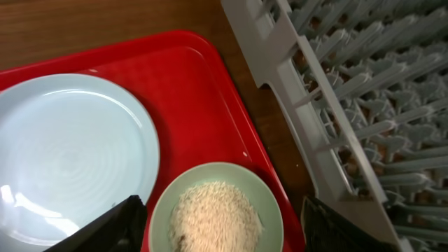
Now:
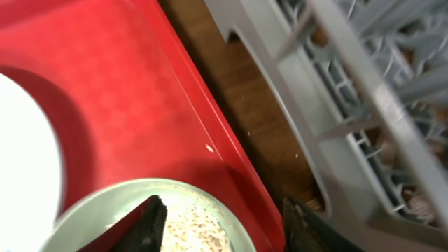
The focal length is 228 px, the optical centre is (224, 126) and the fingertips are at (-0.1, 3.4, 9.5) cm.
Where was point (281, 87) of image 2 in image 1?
[296, 121]
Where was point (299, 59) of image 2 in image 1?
[308, 107]
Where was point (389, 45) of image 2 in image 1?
[355, 104]
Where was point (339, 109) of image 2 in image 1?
[328, 136]
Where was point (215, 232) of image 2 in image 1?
[247, 206]
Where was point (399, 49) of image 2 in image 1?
[360, 108]
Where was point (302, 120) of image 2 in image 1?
[306, 141]
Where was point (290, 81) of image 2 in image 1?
[302, 119]
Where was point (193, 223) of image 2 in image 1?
[234, 199]
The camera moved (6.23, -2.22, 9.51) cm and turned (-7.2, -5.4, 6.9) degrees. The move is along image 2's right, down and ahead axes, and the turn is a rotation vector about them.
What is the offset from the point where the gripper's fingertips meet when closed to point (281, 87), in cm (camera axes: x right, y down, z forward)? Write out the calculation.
In image 1: (296, 121)
Lens distortion: small
With the camera's turn undone = (296, 121) rotated by (7.2, 5.4, -6.9) degrees = (319, 81)
Parallax in x = 319 - 281 = 38 px
Pixels from centre = 319 - 224 = 95 px
Depth = (focal length * move right - pixels from centre * move ahead) / parallax = (228 * 6.23 - 95 * 9.51) / 38 = (1420.44 - 903.45) / 38 = 516.99 / 38 = 13.6 cm
Right of the camera = (x - centre x) * depth / focal length = (281 - 224) * 13.6 / 228 = 3.4 cm
Down from the camera = (y - centre y) * depth / focal length = (87 - 126) * 13.6 / 228 = -2.3 cm
Offset = (right, down, depth) - fingertips = (3.4, -2.3, 13.6) - (-0.1, 3.4, 9.5) = (3.5, -5.7, 4.1) cm
Would the fingertips close on that exact spot? no
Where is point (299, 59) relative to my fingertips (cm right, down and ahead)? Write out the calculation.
In image 1: (308, 107)
Lens distortion: small
With the camera's turn undone = (308, 107) rotated by (7.2, 5.4, -6.9) degrees = (331, 64)
Parallax in x = 331 - 299 = 32 px
Pixels from centre = 331 - 224 = 107 px
Depth = (focal length * move right - pixels from centre * move ahead) / parallax = (228 * 6.23 - 107 * 9.51) / 32 = (1420.44 - 1017.57) / 32 = 402.87 / 32 = 12.6 cm
Right of the camera = (x - centre x) * depth / focal length = (299 - 224) * 12.6 / 228 = 4.1 cm
Down from the camera = (y - centre y) * depth / focal length = (59 - 126) * 12.6 / 228 = -3.7 cm
Offset = (right, down, depth) - fingertips = (4.1, -3.7, 12.6) - (-0.1, 3.4, 9.5) = (4.2, -7.1, 3.1) cm
Would the fingertips close on that exact spot? no
